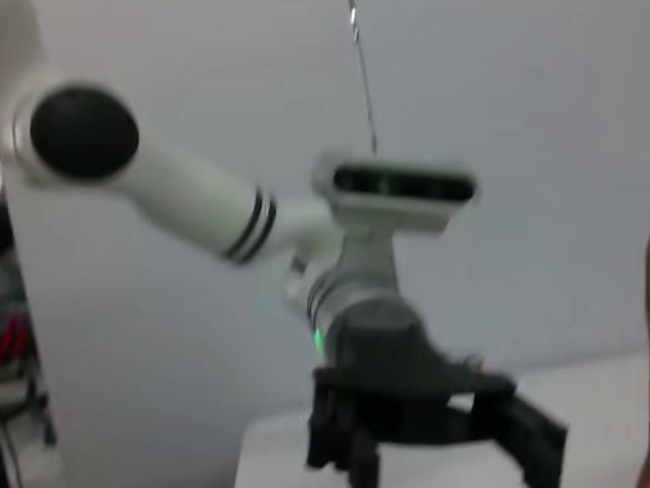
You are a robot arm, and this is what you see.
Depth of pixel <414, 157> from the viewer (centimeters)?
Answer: 85.5 cm
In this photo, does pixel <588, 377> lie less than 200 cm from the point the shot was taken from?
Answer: Yes
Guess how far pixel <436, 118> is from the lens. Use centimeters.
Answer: 85.3 cm
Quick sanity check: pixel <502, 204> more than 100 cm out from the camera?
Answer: No
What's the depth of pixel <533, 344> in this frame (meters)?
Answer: 0.883 m
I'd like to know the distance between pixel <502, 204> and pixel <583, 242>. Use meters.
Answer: 0.103 m
